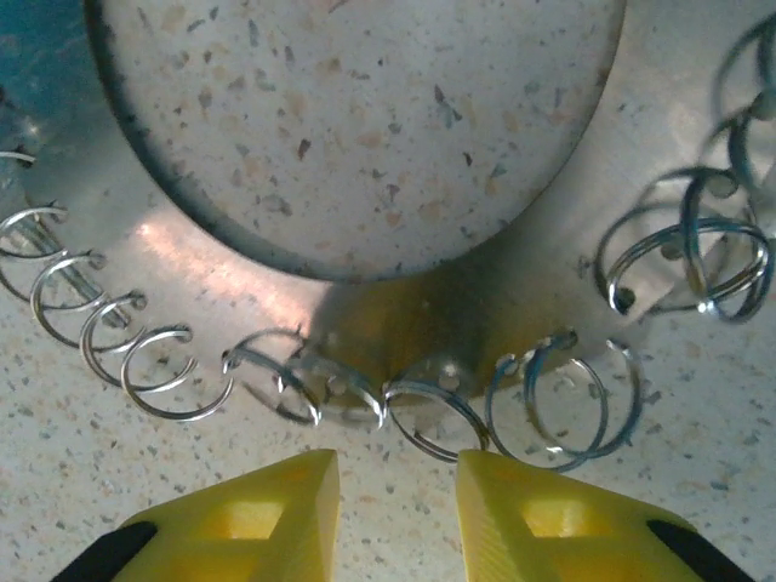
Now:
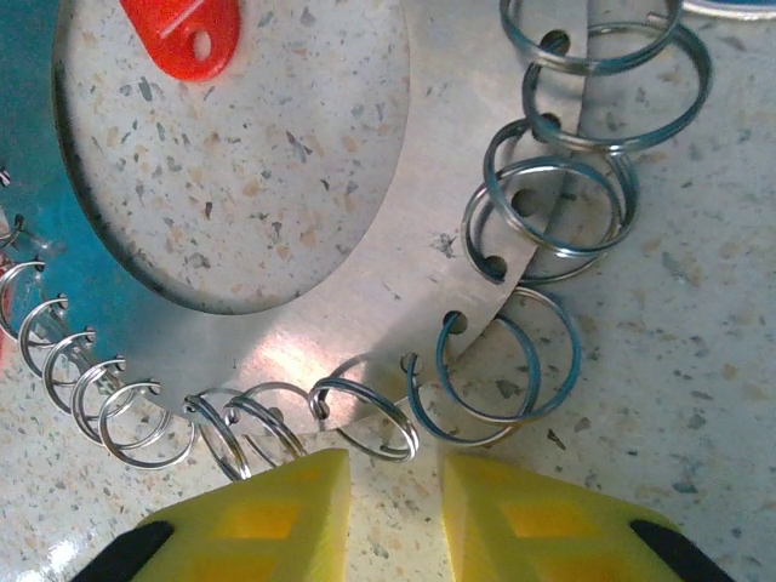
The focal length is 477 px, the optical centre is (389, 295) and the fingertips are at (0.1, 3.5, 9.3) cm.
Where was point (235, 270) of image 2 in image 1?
[324, 225]
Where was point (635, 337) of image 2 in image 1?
[730, 369]
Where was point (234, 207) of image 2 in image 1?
[341, 155]
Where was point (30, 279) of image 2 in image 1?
[8, 174]
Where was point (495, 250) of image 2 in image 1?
[629, 283]
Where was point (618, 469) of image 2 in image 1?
[671, 467]
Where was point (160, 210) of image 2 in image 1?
[232, 133]
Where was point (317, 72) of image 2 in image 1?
[494, 26]
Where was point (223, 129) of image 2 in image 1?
[349, 57]
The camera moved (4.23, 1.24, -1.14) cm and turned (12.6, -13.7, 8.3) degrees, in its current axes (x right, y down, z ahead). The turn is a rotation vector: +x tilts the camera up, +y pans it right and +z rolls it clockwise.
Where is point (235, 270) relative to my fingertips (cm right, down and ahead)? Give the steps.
Same point in image 1: (324, 225)
Lens distortion: small
Corrected for the turn = (324, 225) rotated by (-12.6, 13.7, -8.3) degrees = (437, 332)
Shift in x = 437 - 235 = 202 px
Pixels from centre = 437 - 389 = 48 px
Depth = (focal length * move right - pixels from centre * move ahead) / shift = (477 * 4.23 - 48 * (-1.14)) / 202 = (2017.71 - (-54.72)) / 202 = 2072.43 / 202 = 10.3 cm
Right of the camera = (x - centre x) * depth / focal length = (235 - 389) * 10.3 / 477 = -3.3 cm
Down from the camera = (y - centre y) * depth / focal length = (270 - 295) * 10.3 / 477 = -0.5 cm
From the fingertips = (right, down, depth) - fingertips = (-3.3, -0.5, 10.3) - (0.1, 3.5, 9.3) = (-3.4, -4.0, 1.0) cm
Between the fingers? no
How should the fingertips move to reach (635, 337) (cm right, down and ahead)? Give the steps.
Same point in image 1: (730, 369)
Lens distortion: small
Corrected for the turn = (730, 369) rotated by (-12.6, 13.7, -8.3) degrees = (992, 439)
Shift in x = 992 - 635 = 357 px
Pixels from centre = 992 - 389 = 603 px
Depth = (focal length * move right - pixels from centre * move ahead) / shift = (477 * 4.23 - 603 * (-1.14)) / 357 = (2017.71 - (-687.42)) / 357 = 2705.13 / 357 = 7.6 cm
Right of the camera = (x - centre x) * depth / focal length = (635 - 389) * 7.6 / 477 = 3.9 cm
Down from the camera = (y - centre y) * depth / focal length = (337 - 295) * 7.6 / 477 = 0.7 cm
From the fingertips = (right, down, depth) - fingertips = (3.9, 0.7, 7.6) - (0.1, 3.5, 9.3) = (3.8, -2.8, -1.7) cm
Between the fingers? no
